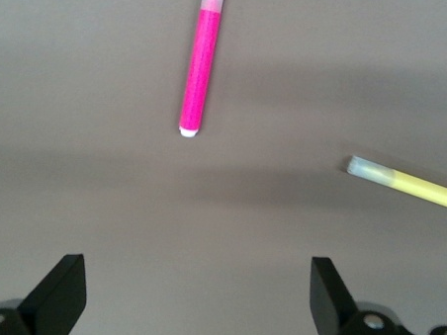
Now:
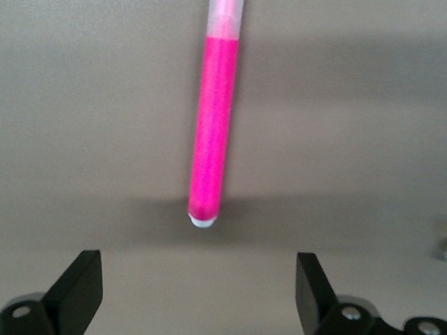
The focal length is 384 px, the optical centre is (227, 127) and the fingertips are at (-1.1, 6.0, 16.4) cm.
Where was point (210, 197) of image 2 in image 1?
[195, 113]
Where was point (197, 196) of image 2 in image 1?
[186, 111]
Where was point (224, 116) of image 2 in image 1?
[209, 60]
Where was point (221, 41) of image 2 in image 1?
[209, 12]
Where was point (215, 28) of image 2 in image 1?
[206, 3]
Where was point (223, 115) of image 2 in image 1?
[208, 59]
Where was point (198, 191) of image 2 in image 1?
[187, 108]
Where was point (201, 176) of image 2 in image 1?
[190, 97]
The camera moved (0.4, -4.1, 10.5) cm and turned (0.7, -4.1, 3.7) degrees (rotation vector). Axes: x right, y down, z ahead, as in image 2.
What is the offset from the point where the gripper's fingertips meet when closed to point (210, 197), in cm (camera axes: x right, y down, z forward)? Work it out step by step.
Match in image 1: (195, 113)
Lens distortion: small
Without the rotation = (195, 113) rotated by (-0.7, 4.1, -3.7) degrees = (222, 119)
Shift in y = 119 − 197 = -78 px
Pixels from centre = 119 − 127 = -8 px
Depth = (focal length × move down − pixels from centre × move ahead) / shift = (384 × (-4.1) − (-8) × 10.5) / (-78) = (-1574.4 − (-84)) / (-78) = -1490.4 / (-78) = 19.1 cm
Right of the camera = (x − centre x) × depth / focal length = (210 − 227) × 19.1 / 384 = -0.8 cm
Down from the camera = (y − centre y) × depth / focal length = (197 − 127) × 19.1 / 384 = 3.5 cm
Offset = (right, down, depth) − fingertips = (-0.8, 3.5, 19.1) − (-1.1, 6.0, 16.4) = (0.3, -2.5, 2.7) cm
Would the fingertips close on that exact spot? no
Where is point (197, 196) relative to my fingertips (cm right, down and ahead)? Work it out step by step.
Match in image 1: (186, 111)
Lens distortion: small
Without the rotation = (186, 111) rotated by (-0.7, 4.1, -3.7) degrees = (213, 118)
Shift in y = 118 − 196 = -78 px
Pixels from centre = 118 − 127 = -9 px
Depth = (focal length × move down − pixels from centre × move ahead) / shift = (384 × (-4.1) − (-9) × 10.5) / (-78) = (-1574.4 − (-94.5)) / (-78) = -1479.9 / (-78) = 19.0 cm
Right of the camera = (x − centre x) × depth / focal length = (197 − 227) × 19.0 / 384 = -1.5 cm
Down from the camera = (y − centre y) × depth / focal length = (196 − 127) × 19.0 / 384 = 3.4 cm
Offset = (right, down, depth) − fingertips = (-1.5, 3.4, 19.0) − (-1.1, 6.0, 16.4) = (-0.4, -2.6, 2.6) cm
Would the fingertips close on that exact spot? no
